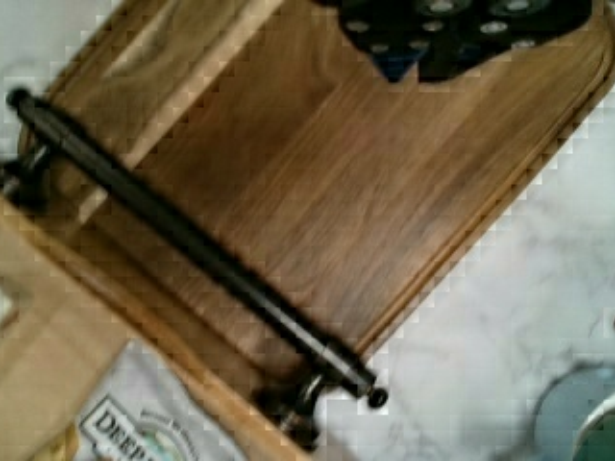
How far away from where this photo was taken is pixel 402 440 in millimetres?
440

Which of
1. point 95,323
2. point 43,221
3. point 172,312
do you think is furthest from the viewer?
point 95,323

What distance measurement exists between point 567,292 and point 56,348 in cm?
37.1

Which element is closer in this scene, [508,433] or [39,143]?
[39,143]

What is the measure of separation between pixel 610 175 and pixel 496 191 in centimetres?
8.7

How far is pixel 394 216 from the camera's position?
42.9cm

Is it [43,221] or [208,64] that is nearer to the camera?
[43,221]

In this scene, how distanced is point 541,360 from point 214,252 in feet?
0.831

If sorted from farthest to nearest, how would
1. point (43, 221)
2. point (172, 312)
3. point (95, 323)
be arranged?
point (95, 323)
point (172, 312)
point (43, 221)

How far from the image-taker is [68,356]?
0.421 m

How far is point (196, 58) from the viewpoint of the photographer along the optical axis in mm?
441

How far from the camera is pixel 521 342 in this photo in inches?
17.32

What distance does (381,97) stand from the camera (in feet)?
1.422

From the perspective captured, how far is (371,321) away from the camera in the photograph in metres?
0.426

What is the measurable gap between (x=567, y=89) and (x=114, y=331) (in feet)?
1.206

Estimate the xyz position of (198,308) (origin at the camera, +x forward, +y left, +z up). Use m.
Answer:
(0.432, 0.079, -0.057)

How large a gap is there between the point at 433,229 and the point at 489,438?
160mm

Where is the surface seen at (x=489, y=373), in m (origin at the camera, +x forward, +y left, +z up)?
(0.440, -0.133, -0.105)

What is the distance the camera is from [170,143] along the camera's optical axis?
43.9cm

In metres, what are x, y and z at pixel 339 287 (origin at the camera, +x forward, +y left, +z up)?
(0.429, -0.023, -0.041)

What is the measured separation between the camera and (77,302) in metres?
0.422

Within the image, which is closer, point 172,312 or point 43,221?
point 43,221

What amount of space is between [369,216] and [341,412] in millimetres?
146
